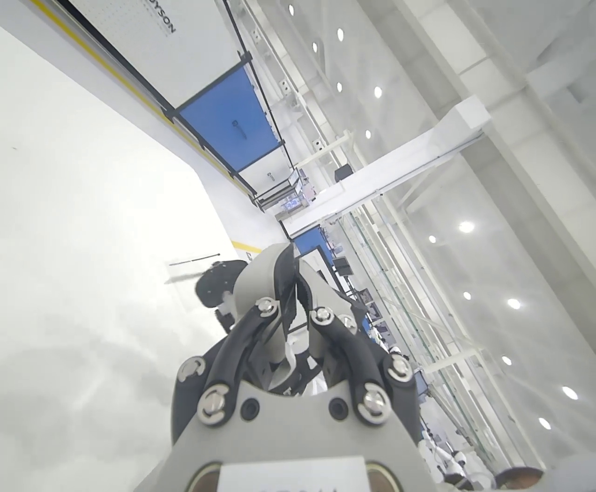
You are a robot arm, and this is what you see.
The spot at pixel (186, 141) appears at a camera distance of 216.2 cm.
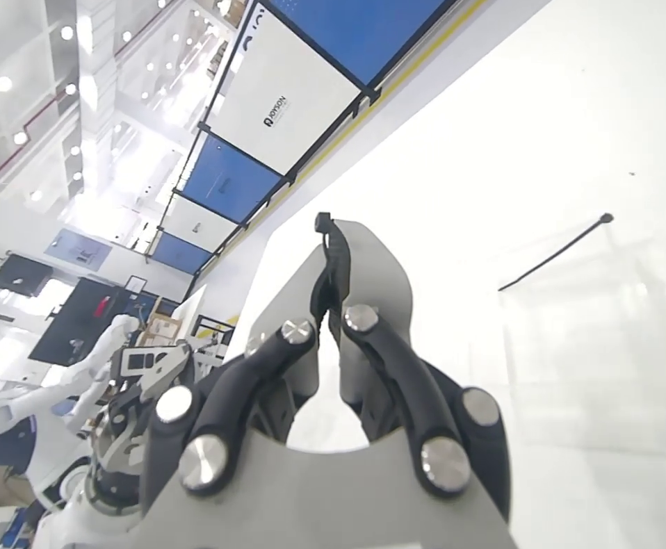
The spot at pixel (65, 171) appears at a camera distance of 579.1 cm.
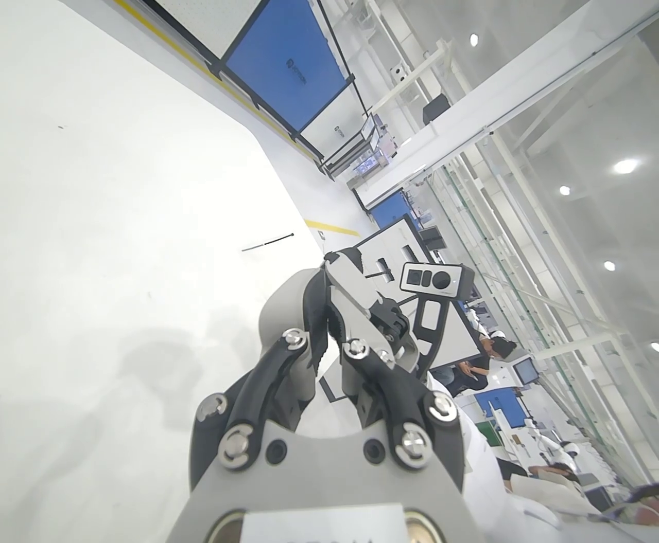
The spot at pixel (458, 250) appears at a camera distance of 467.9 cm.
